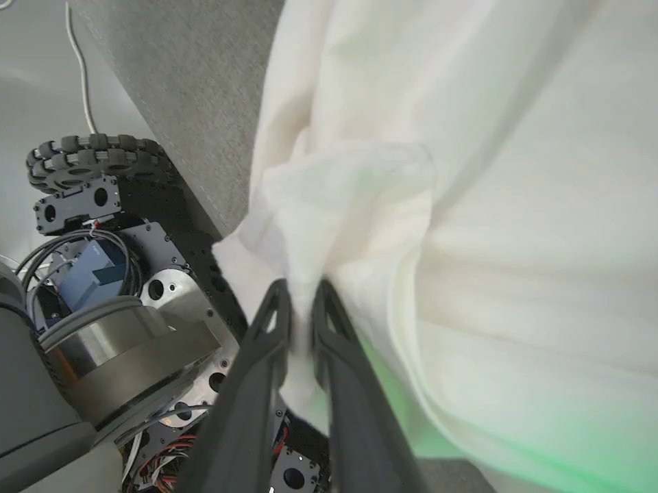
- the spot at column 420, row 18 distance from lens: 11.6 centimeters.
- the spot at column 389, row 44 distance from lens: 12.4 centimeters.
- the spot at column 312, row 87 distance from lens: 13.3 centimeters.
- the spot at column 419, row 220 distance from lens: 12.2 centimeters.
- the spot at column 388, row 249 distance from lens: 12.0 centimeters.
- the spot at column 429, row 54 distance from lens: 12.1 centimeters.
